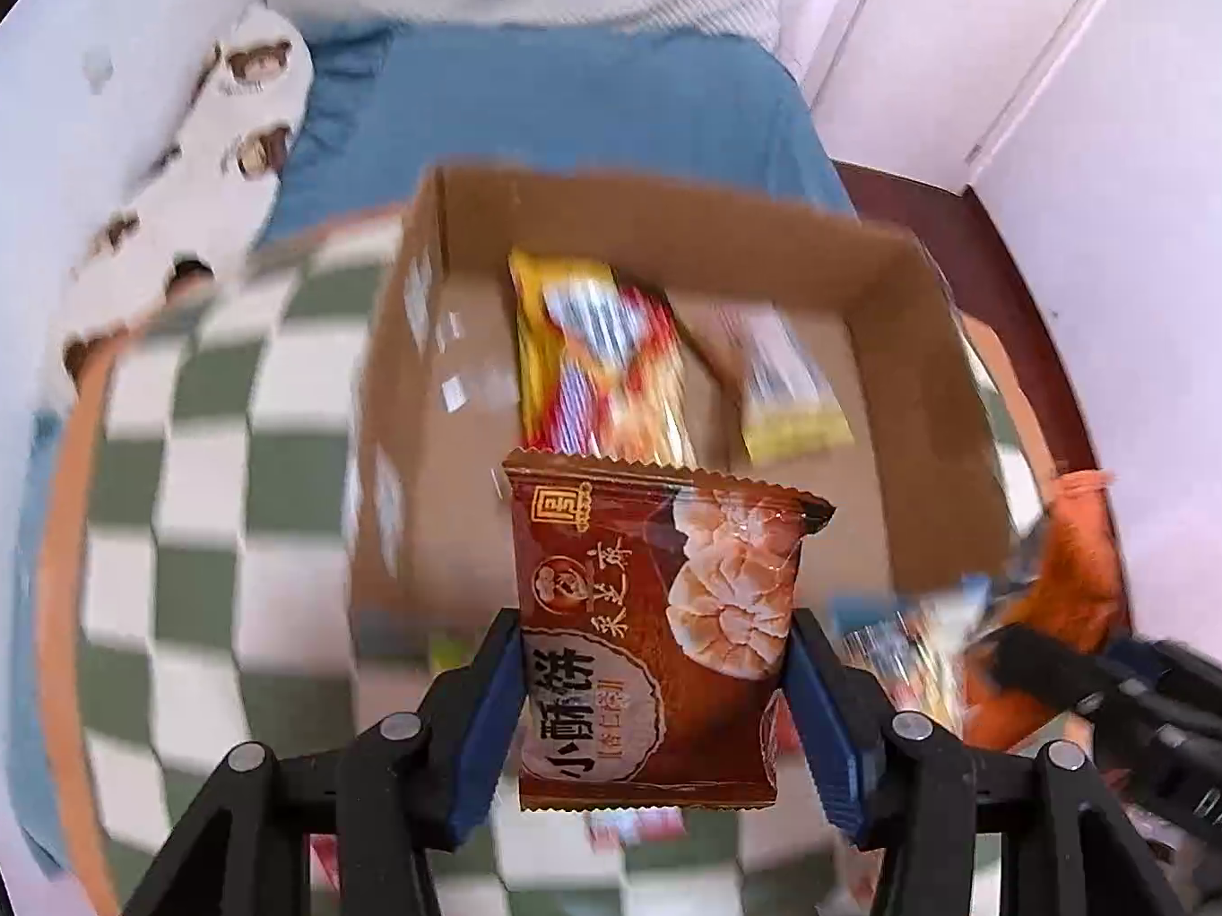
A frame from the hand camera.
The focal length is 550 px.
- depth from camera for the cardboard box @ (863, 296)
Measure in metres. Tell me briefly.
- The cardboard box @ (863, 296) is at a depth of 0.396 metres.
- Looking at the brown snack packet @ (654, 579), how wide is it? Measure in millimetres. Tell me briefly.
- The width of the brown snack packet @ (654, 579) is 52 millimetres.
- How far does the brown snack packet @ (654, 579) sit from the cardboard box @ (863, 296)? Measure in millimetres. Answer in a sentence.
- The vector from the cardboard box @ (863, 296) to the brown snack packet @ (654, 579) has a length of 372 millimetres.
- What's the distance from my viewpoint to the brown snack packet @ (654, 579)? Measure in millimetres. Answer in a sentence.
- The camera sees the brown snack packet @ (654, 579) at a depth of 102 millimetres.
